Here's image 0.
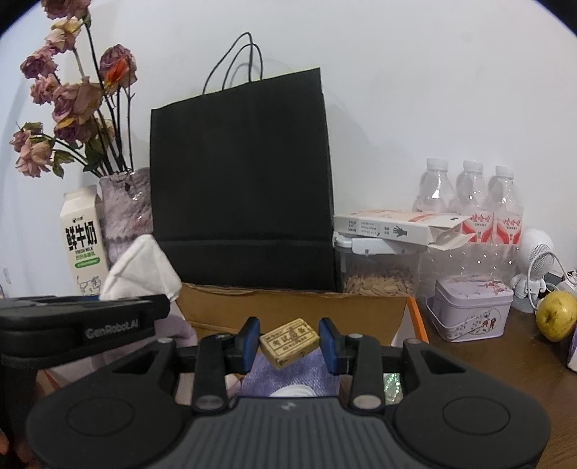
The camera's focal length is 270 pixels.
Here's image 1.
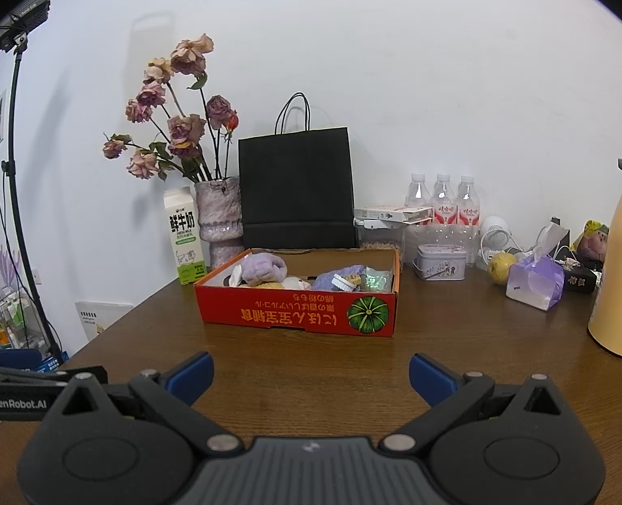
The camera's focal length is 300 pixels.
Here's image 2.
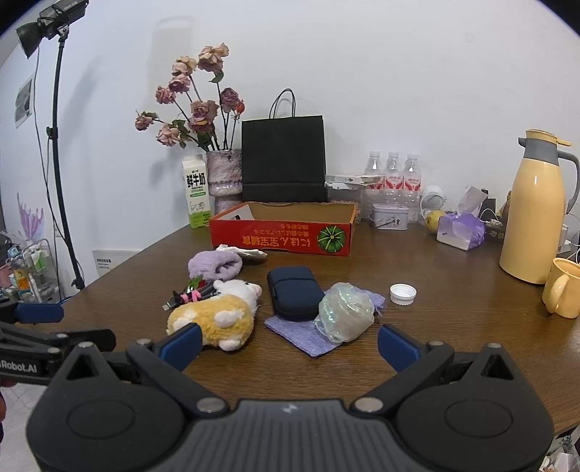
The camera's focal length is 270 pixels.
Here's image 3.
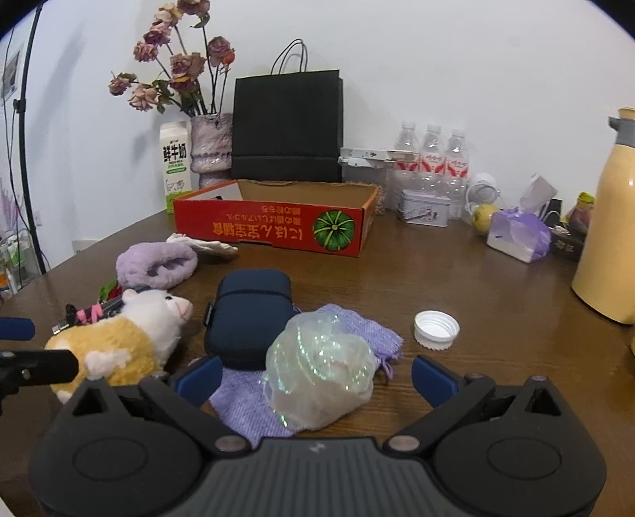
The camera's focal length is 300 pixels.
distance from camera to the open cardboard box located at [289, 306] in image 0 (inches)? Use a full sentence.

Looking through the camera, the open cardboard box located at [289, 306] in image 0 is about 12.2 inches away.

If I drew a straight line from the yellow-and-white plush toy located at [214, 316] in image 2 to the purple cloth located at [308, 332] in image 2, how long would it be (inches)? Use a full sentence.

The distance separating the yellow-and-white plush toy located at [214, 316] in image 2 and the purple cloth located at [308, 332] in image 2 is roughly 4.5 inches.

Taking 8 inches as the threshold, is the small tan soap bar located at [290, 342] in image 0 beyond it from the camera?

No.

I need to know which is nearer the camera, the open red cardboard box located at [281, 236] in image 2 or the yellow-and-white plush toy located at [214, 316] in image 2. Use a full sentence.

Weighing the open red cardboard box located at [281, 236] in image 2 against the yellow-and-white plush toy located at [214, 316] in image 2 for camera distance, the nearer is the yellow-and-white plush toy.

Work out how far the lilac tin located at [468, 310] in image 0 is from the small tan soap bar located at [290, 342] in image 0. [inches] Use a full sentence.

The distance of the lilac tin located at [468, 310] in image 0 from the small tan soap bar located at [290, 342] in image 0 is about 9.9 inches.

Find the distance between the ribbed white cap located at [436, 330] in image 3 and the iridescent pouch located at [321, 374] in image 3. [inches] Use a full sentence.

As the crow flies, the ribbed white cap located at [436, 330] in image 3 to the iridescent pouch located at [321, 374] in image 3 is 5.4 inches.

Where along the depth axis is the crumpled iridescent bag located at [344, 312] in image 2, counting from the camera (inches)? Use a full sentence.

The crumpled iridescent bag located at [344, 312] in image 2 lies at roughly 11.2 inches from the camera.

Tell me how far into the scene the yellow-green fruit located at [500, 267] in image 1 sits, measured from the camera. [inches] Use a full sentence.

The distance from the camera to the yellow-green fruit located at [500, 267] in image 1 is 20.8 inches.

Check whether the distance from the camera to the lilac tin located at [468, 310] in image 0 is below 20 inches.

Yes.

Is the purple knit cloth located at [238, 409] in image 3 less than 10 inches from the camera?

Yes.

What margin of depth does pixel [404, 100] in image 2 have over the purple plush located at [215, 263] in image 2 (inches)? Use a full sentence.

Seen from the camera, pixel [404, 100] in image 2 lies further off than the purple plush located at [215, 263] in image 2 by about 10.5 inches.

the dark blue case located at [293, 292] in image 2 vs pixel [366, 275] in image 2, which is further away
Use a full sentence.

Between the dark blue case located at [293, 292] in image 2 and pixel [366, 275] in image 2, the more distant from the lens is pixel [366, 275] in image 2.

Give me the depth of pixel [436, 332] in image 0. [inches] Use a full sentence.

From where the picture was taken, pixel [436, 332] in image 0 is about 12.2 inches away.

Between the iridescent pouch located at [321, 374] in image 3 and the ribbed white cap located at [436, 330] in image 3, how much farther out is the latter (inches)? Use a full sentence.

The ribbed white cap located at [436, 330] in image 3 is more remote from the camera than the iridescent pouch located at [321, 374] in image 3 by 3.7 inches.

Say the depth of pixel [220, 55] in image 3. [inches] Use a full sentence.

From where the picture was taken, pixel [220, 55] in image 3 is about 17.9 inches away.

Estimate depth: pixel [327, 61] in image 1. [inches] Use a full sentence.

From where the picture was taken, pixel [327, 61] in image 1 is about 25.5 inches away.

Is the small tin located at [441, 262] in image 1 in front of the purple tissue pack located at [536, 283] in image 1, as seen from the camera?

No.

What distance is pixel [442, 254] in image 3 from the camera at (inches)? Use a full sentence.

The camera sees pixel [442, 254] in image 3 at a depth of 17.2 inches.

